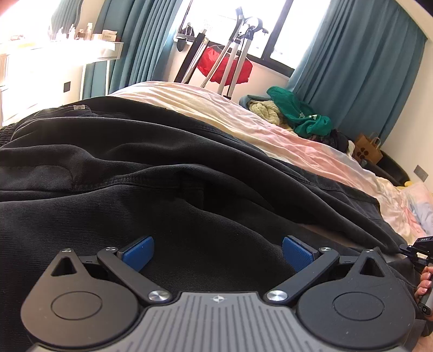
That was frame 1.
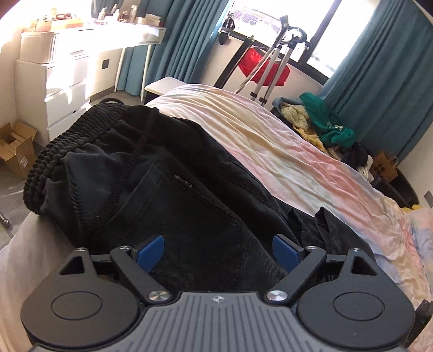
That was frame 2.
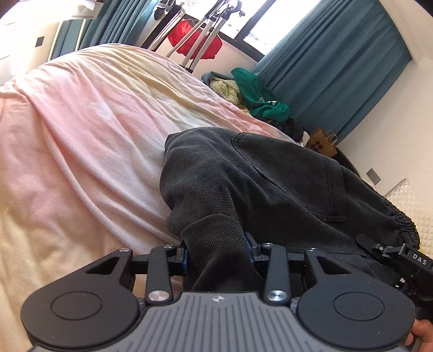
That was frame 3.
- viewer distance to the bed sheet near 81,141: 0.210 meters.
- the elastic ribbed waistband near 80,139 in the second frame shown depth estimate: 0.212 meters.
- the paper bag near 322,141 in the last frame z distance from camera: 1.780 meters.
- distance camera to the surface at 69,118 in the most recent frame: 0.216 meters.
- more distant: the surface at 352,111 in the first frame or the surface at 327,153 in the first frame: The surface at 352,111 in the first frame.
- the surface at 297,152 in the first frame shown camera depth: 0.572 meters.
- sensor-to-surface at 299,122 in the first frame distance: 1.427 meters.
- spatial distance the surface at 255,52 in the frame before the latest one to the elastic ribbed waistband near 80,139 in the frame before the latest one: 1.419 meters.
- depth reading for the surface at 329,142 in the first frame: 1.333 meters.
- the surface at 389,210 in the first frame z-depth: 0.582 meters.
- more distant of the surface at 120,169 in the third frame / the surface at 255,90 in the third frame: The surface at 255,90 in the third frame.
